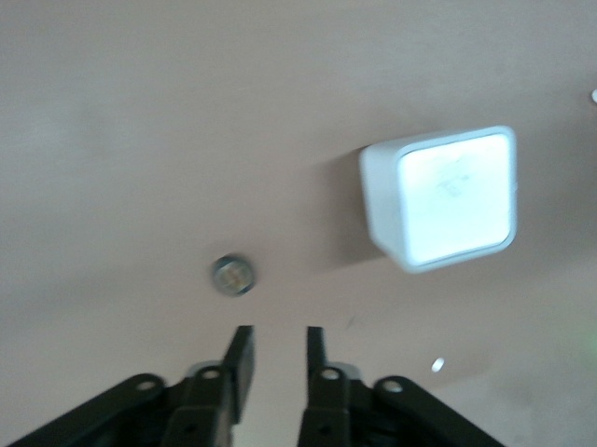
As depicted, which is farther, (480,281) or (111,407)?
(480,281)

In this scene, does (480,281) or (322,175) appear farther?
(480,281)

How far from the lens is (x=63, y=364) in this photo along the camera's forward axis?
0.493 m

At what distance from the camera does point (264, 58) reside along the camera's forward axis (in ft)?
1.456

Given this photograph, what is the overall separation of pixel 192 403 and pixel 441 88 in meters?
0.515

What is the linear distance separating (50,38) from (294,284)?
417 mm

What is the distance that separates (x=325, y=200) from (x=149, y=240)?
240mm

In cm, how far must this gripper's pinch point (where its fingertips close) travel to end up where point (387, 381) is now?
6.4

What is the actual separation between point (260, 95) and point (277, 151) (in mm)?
72

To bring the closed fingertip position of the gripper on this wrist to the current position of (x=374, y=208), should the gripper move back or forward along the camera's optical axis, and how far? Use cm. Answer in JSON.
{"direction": "forward", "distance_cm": 31.8}

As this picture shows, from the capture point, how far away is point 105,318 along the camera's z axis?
0.488 m

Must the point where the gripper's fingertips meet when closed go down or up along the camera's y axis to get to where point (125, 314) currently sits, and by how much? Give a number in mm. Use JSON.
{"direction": "down", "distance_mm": 57}

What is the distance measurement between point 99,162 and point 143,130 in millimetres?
66

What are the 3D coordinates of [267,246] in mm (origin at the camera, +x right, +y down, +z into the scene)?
(-48, 26, 505)

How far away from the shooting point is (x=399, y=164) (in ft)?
1.268

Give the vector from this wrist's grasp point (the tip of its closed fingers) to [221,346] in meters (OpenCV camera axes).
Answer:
(-0.107, 0.114, 0.366)

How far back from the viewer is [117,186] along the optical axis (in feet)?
1.475

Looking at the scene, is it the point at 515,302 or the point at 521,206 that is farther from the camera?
the point at 515,302

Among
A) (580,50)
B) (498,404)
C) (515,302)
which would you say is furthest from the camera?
(498,404)

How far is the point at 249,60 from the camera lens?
0.441 meters

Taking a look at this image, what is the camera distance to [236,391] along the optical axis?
131mm

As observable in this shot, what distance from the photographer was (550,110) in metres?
0.535

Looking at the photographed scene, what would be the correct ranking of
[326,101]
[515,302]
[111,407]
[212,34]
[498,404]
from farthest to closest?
[498,404]
[515,302]
[326,101]
[212,34]
[111,407]

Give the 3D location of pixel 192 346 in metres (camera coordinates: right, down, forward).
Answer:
(-0.158, 0.173, 0.522)

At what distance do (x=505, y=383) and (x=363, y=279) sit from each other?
363 millimetres

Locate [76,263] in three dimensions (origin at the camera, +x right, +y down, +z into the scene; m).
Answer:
(-0.290, 0.046, 0.463)

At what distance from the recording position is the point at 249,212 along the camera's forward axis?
48.9 centimetres
